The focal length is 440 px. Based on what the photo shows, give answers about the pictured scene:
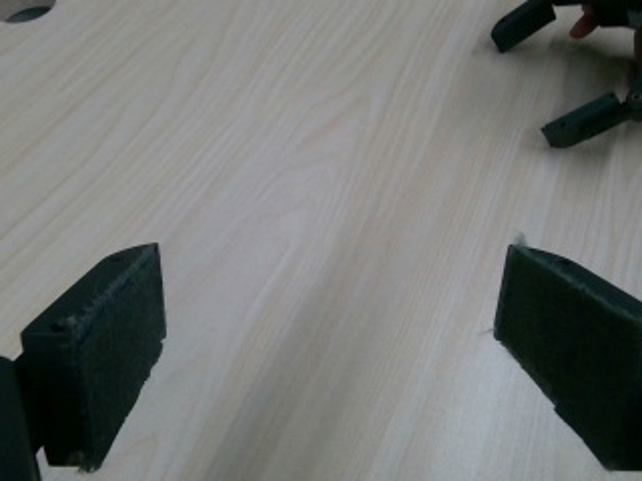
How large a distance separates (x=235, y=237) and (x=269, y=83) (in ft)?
0.408

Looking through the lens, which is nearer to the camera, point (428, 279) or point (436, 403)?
point (436, 403)

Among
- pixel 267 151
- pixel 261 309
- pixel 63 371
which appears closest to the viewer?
pixel 63 371

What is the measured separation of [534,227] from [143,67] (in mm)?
277

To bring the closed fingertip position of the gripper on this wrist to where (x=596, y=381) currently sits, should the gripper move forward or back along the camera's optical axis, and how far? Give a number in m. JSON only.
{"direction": "back", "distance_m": 0.040}

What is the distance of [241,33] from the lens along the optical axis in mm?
324

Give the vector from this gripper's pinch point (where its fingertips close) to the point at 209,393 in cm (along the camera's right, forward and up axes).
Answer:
(-5.3, 8.2, -6.3)

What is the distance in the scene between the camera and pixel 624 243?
256 millimetres

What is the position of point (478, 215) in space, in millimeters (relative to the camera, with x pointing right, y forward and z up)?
(90, 258, 15)

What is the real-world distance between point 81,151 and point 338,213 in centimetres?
16.3

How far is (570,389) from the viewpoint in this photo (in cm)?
7.9

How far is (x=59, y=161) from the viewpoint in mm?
254

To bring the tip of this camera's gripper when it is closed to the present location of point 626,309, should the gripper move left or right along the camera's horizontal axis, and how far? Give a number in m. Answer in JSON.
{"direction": "right", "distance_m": 0.045}

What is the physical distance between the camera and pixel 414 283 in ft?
0.763

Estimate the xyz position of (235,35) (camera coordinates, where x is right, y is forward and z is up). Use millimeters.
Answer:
(-65, 323, 155)

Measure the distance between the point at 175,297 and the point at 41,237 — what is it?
0.281ft

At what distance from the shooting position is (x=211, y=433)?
7.40 inches

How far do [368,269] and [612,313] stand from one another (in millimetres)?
165

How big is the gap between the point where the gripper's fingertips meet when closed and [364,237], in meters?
0.132

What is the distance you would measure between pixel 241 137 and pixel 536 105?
0.667ft

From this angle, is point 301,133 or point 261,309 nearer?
point 261,309

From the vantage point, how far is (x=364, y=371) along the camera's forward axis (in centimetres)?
20.8

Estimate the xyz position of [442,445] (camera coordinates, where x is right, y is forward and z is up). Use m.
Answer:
(0.053, 0.195, -0.091)

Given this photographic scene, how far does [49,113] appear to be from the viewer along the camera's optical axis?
10.74 inches

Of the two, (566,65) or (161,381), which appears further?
(566,65)

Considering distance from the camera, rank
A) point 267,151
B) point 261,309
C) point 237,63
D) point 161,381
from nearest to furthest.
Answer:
point 161,381, point 261,309, point 267,151, point 237,63

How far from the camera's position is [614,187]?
0.276m
